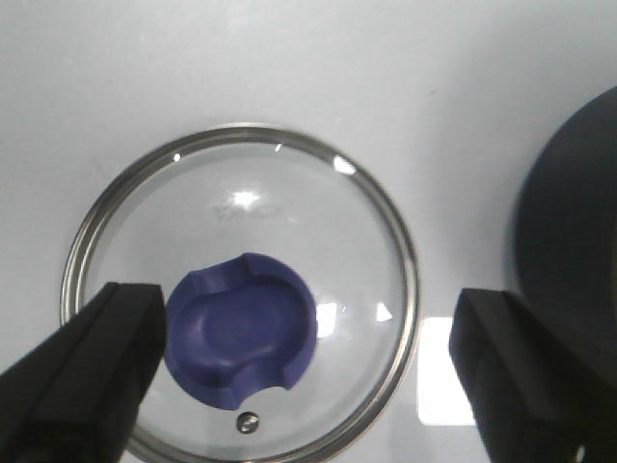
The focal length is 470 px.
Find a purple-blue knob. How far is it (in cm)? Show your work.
Location: (241, 333)
Edge pixels: (216, 265), (260, 389)
Size in pixels = sqrt((260 - 216)^2 + (389 - 265)^2) = 132 px
Physical size ≈ 5.2 cm
Distance from the camera = focal length * physical size / size in pixels = 470 * 5.2 / 132 = 18.5 cm
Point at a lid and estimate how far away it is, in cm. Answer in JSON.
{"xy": [241, 211], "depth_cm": 23.7}
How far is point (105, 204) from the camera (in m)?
0.230
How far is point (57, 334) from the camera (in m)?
0.085
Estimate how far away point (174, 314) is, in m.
0.178
